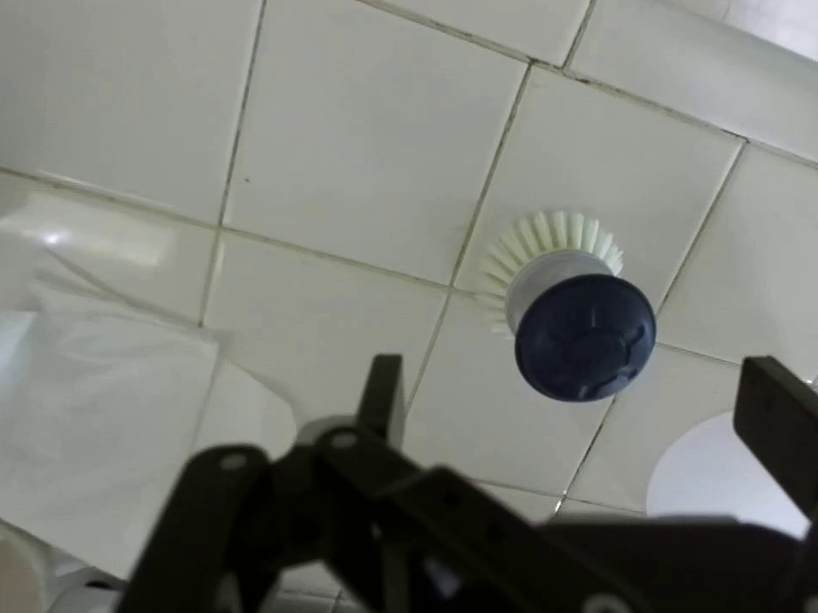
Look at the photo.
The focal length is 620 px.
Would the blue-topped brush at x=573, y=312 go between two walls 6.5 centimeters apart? yes
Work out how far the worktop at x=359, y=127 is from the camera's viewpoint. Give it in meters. ~0.272 meters
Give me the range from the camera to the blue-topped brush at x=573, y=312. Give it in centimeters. ~23.9 centimeters
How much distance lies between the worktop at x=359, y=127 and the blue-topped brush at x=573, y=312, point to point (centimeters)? ~12.3 centimeters
